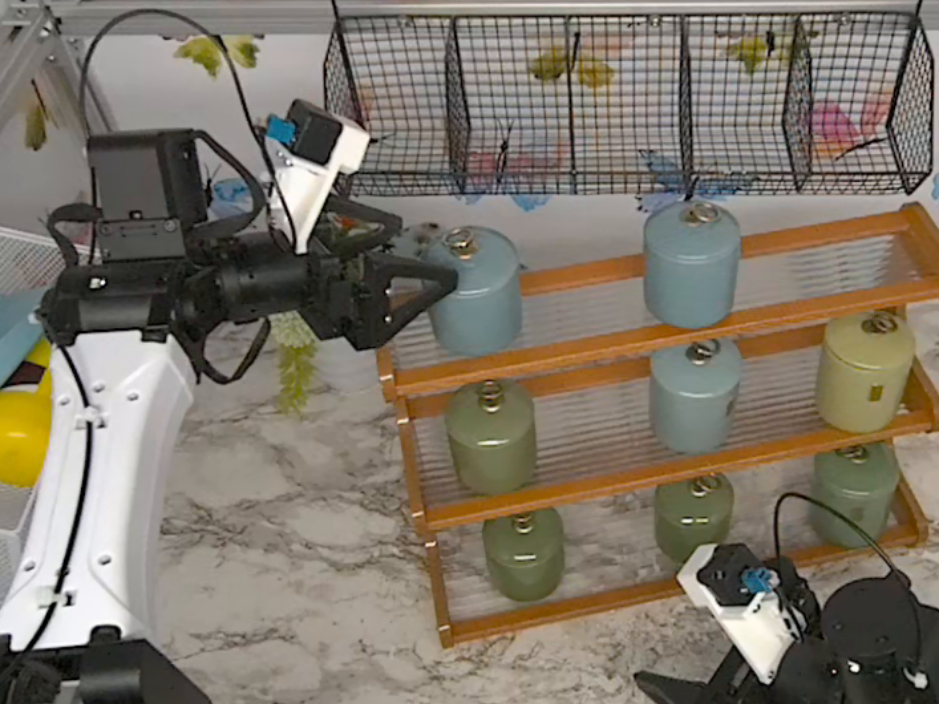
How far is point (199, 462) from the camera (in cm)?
109.2
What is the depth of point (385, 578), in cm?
99.9
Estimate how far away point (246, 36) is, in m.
0.999
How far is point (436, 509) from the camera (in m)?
0.858
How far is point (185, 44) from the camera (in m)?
1.003
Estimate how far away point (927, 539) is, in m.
1.012
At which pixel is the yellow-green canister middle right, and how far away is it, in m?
(863, 371), 0.871 m
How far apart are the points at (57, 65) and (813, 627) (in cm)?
88.0
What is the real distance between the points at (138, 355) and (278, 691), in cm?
48.8
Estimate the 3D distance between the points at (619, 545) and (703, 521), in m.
0.109
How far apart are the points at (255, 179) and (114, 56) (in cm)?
50.1
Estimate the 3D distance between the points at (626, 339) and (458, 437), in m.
0.164
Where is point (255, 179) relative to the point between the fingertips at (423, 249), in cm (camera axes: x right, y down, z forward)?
-9.0, -3.0, -9.9
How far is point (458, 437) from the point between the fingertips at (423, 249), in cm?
17.2
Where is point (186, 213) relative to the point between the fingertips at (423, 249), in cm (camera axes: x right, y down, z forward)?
-12.6, -0.4, -12.0
